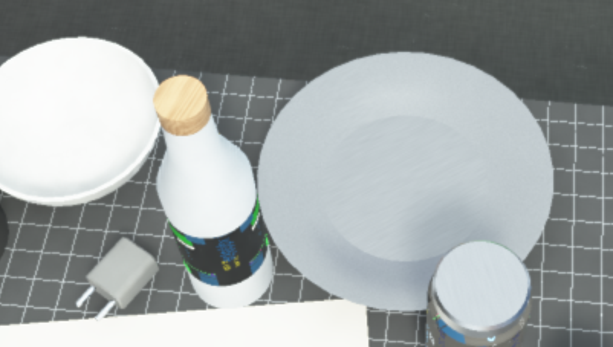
Operator: The jar @ (476,321) further away than the charger @ (120,275)? True or false?
Robot: False.
Operator: How far off is the jar @ (476,321) from the point at (153,121)? Roughly is fine. Reply in plain English.
Robot: The segment joining the point at (153,121) and the jar @ (476,321) has a length of 328 mm.
Operator: Depth to the point at (153,121), please. Roughly is fine. Reply in plain English.
Robot: From the lens, the point at (153,121) is about 884 mm away.
Operator: The point at (5,220) — depth? Roughly is fine. Reply in plain English.
Robot: In this image, the depth of the point at (5,220) is roughly 877 mm.
